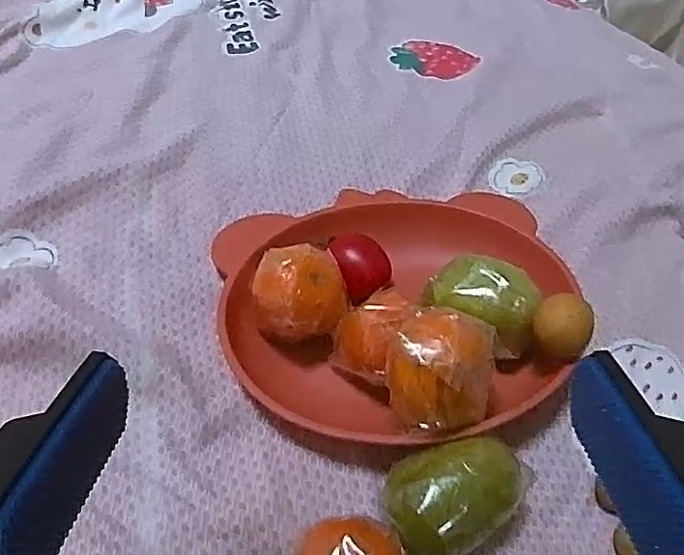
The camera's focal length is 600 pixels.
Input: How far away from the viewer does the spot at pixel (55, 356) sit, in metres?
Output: 0.216 metres
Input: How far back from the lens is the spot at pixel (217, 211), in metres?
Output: 0.289 metres
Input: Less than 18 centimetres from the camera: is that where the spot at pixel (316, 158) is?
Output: No
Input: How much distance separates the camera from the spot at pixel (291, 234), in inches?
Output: 11.0 inches
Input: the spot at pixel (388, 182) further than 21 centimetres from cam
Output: Yes
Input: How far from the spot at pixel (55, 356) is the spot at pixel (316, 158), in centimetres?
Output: 17.8 centimetres
